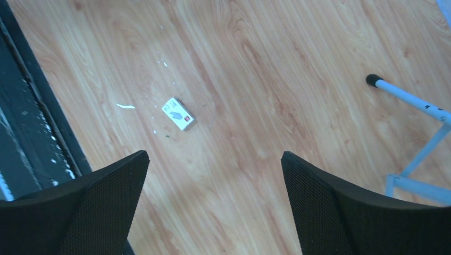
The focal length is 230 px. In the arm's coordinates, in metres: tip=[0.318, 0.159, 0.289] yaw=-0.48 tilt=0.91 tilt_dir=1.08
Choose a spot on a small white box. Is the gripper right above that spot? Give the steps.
Small white box: at (173, 108)
Spot straight below the gripper: (218, 143)
Gap right in the picture: about -0.080 m
Gap up in the picture: about 0.061 m
Picture right, in the arm's axes = (cos(yaw), sin(yaw)) = (cos(-0.48), sin(-0.48)) = (0.887, -0.462)
Picture up, in the arm's axes = (-sin(yaw), cos(yaw)) = (0.462, 0.887)
Move = gap right * picture right + gap up * picture up = -0.080 * (0.887, -0.462) + 0.061 * (0.462, 0.887) = (-0.043, 0.091) m
New position = tip + move = (0.318, 0.159) + (-0.043, 0.091) = (0.275, 0.250) m
Length of the move = sqrt((-0.043)^2 + 0.091^2) = 0.101 m
Lined up (within 0.02 m)? 0.101 >= 0.02, so no
